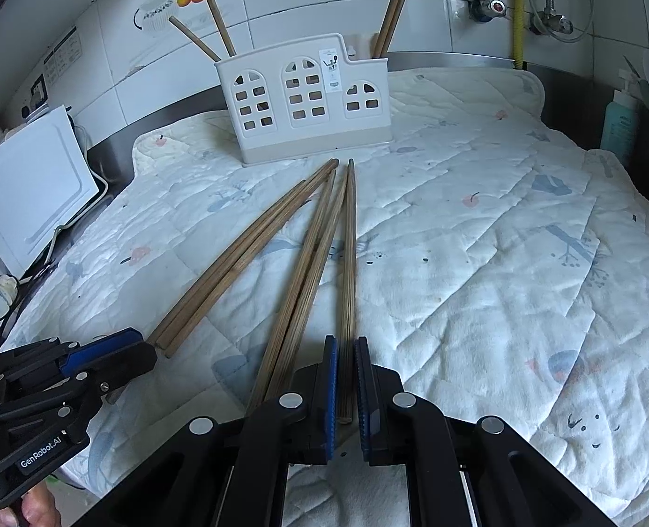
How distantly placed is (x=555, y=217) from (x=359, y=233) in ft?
0.50

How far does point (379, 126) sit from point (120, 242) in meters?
0.33

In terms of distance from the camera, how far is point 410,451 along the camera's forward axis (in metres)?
0.06

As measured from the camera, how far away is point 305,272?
0.551ft

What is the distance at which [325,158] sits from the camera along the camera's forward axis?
309mm

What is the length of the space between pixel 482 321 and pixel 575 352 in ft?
0.17

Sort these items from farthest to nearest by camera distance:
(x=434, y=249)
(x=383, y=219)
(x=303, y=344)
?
(x=383, y=219) → (x=434, y=249) → (x=303, y=344)

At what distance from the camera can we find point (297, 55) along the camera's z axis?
0.815 ft

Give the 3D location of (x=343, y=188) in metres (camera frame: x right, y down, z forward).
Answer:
(0.015, -0.063, 0.235)

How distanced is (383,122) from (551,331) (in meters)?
0.29

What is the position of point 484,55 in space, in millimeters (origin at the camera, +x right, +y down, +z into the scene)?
(266, -362, 340)

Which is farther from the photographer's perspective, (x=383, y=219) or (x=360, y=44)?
(x=360, y=44)

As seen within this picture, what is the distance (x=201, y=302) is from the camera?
0.16 meters

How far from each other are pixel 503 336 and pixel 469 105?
42.6cm

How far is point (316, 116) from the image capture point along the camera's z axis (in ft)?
0.98

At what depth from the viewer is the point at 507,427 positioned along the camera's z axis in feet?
0.19

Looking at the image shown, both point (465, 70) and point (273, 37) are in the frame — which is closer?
point (465, 70)

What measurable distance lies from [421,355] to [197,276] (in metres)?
0.15

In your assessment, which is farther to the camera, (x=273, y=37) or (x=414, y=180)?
(x=273, y=37)

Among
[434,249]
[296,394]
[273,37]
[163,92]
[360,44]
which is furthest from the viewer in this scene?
[163,92]

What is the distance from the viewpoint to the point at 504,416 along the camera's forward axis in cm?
8.4

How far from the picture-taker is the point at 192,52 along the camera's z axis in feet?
1.25

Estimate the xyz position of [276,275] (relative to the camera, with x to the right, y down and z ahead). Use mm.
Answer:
(-29, 7, 174)
